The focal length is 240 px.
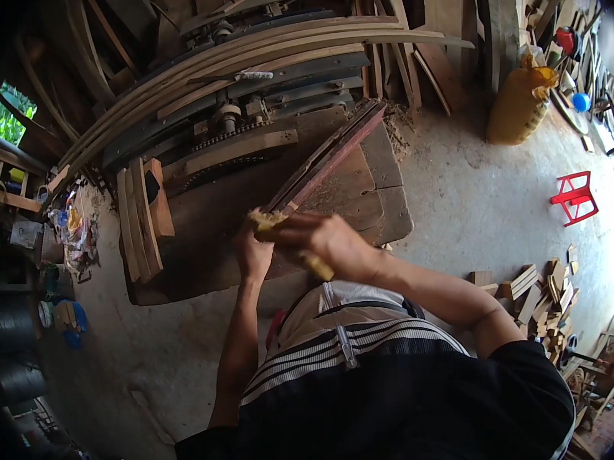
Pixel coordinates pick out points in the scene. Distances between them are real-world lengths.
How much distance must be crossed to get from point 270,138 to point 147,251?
37.0 centimetres

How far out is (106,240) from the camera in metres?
1.54

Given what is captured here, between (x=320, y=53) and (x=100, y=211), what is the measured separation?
2.20 meters

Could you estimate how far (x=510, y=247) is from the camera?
1.19 meters

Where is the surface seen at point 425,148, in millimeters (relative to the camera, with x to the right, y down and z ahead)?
(766, -532, 1330)

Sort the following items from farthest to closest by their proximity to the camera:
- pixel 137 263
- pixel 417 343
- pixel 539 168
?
pixel 539 168 → pixel 137 263 → pixel 417 343

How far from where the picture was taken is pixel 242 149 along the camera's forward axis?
47.2 centimetres

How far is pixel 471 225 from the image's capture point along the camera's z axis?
123.7 centimetres

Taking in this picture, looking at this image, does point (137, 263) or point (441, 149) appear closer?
point (137, 263)

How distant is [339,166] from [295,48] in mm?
476

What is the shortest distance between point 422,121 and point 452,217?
26.93 inches

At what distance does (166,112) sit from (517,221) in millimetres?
2108

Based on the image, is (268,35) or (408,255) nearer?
(268,35)

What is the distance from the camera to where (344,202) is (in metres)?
0.49

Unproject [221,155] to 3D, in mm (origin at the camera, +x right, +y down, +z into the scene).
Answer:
(-190, -163, 478)

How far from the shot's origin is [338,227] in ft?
0.93

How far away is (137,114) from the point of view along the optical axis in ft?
2.08

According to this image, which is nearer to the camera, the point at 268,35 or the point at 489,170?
the point at 268,35

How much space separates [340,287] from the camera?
418 mm

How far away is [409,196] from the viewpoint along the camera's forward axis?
4.292 ft

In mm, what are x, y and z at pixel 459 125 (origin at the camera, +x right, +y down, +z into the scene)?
(1072, -751, 1303)

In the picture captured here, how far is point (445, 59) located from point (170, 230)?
181.5cm

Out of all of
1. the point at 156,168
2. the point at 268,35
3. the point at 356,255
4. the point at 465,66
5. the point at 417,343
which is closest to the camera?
the point at 417,343
